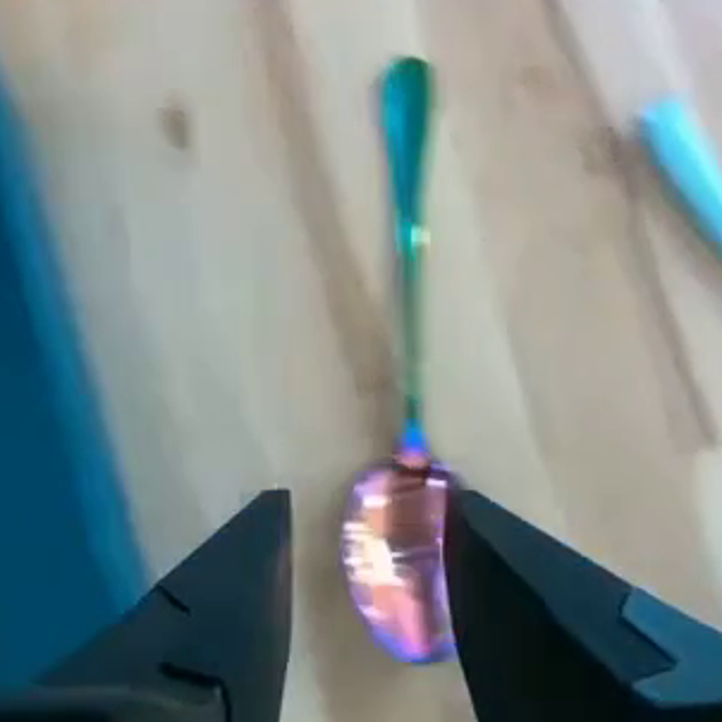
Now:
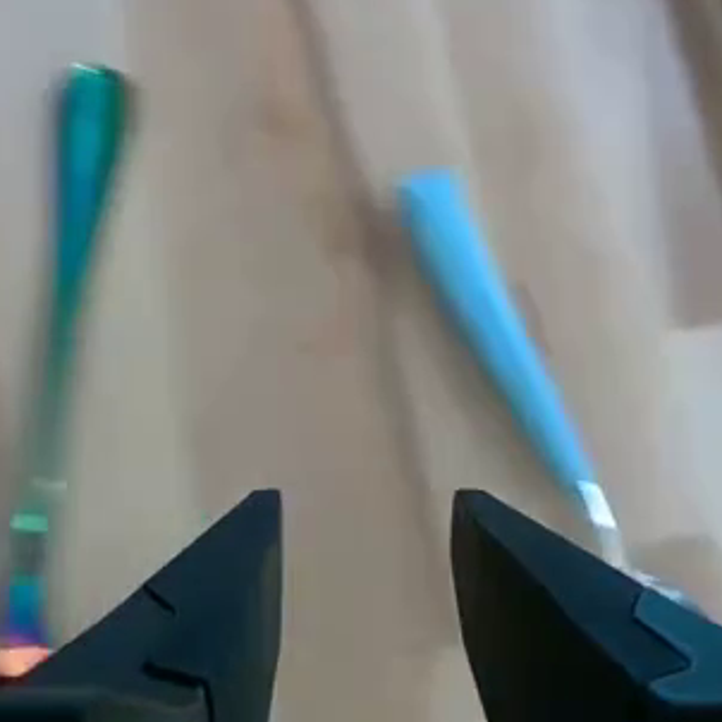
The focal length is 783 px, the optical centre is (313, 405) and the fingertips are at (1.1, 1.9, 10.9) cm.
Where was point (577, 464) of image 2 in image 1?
out of view
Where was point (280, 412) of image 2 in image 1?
[564, 293]
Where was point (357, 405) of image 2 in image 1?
[619, 283]
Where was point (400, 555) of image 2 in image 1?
[662, 389]
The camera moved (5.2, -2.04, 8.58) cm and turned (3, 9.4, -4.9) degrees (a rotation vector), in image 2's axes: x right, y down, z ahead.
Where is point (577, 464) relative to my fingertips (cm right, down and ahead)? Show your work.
Match in image 1: out of view, so can't triangulate
Depth ~ 20.3 cm
Right of the camera = (x - centre x) * depth / focal length = (577 - 313) * 20.3 / 783 = 6.8 cm
Down from the camera = (y - centre y) * depth / focal length = (464 - 405) * 20.3 / 783 = 1.5 cm
Offset = (right, down, depth) - fingertips = (6.8, 1.5, 20.3) - (1.1, 1.9, 10.9) = (5.7, -0.4, 9.4) cm
Is that point where the fingertips would close? no
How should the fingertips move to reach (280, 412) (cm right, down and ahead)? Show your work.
Match in image 1: (564, 293)
Lens distortion: small
With the camera's turn undone = (564, 293) rotated by (-3, -9.4, 4.9) degrees = (434, 354)
Parallax in x = 434 - 280 = 154 px
Pixels from centre = 434 - 313 = 121 px
Depth = (focal length * move right - pixels from centre * move ahead) / parallax = (783 * 5.2 - 121 * 8.58) / 154 = (4071.6 - 1038.18) / 154 = 3033.42 / 154 = 19.7 cm
Right of the camera = (x - centre x) * depth / focal length = (280 - 313) * 19.7 / 783 = -0.8 cm
Down from the camera = (y - centre y) * depth / focal length = (412 - 405) * 19.7 / 783 = 0.2 cm
Offset = (right, down, depth) - fingertips = (-0.8, 0.2, 19.7) - (1.1, 1.9, 10.9) = (-1.9, -1.7, 8.8) cm
Is that point where the fingertips would close? no
